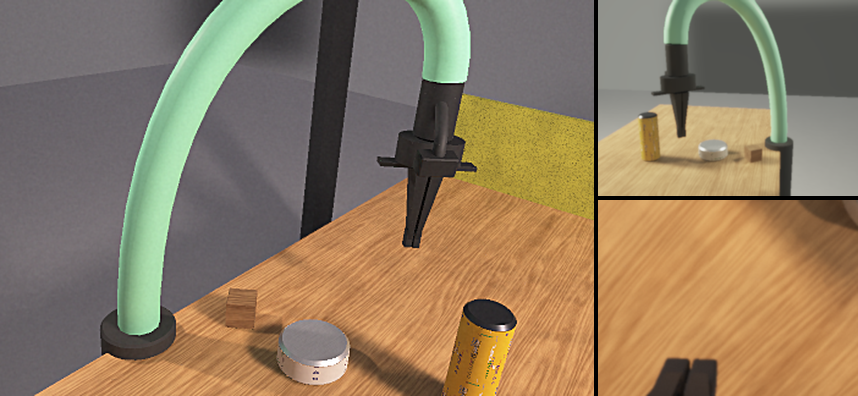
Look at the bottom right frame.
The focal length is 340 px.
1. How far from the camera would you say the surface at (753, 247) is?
Its depth is about 23.8 cm.
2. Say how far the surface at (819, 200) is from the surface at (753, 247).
About 5.6 cm.
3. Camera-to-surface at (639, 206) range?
23.2 cm from the camera.
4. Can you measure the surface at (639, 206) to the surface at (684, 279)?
I'd say 5.9 cm.
